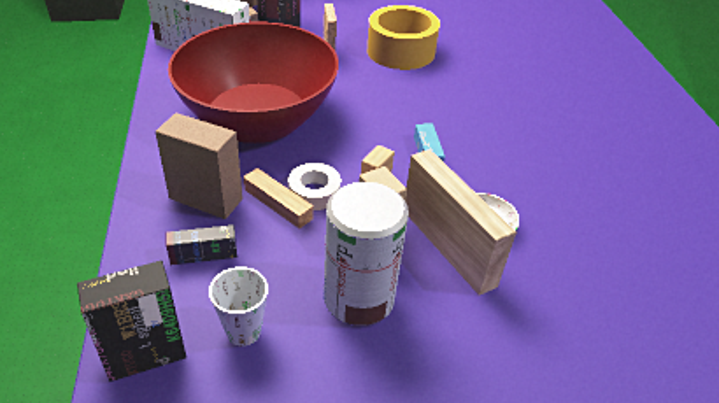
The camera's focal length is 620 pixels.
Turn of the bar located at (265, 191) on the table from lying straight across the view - 41 degrees
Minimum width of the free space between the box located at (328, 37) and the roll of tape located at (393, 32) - 2.0 in
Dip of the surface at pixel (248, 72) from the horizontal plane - 53 degrees
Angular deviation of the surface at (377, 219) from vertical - 90 degrees
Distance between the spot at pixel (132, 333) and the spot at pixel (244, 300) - 4.2 in
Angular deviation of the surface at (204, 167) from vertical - 0 degrees
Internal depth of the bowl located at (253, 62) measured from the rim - 2.7 in
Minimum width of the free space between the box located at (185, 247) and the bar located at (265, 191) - 2.4 in
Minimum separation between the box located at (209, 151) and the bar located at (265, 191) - 0.5 in
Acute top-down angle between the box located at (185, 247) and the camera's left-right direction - 12 degrees
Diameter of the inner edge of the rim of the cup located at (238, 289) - 1.8 in
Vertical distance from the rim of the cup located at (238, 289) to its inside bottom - 2.2 in
